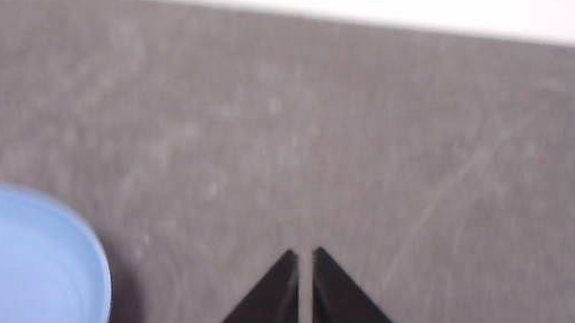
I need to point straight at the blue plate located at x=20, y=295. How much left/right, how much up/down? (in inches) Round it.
6in left / 4in down.

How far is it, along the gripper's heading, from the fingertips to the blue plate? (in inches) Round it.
Around 4in.

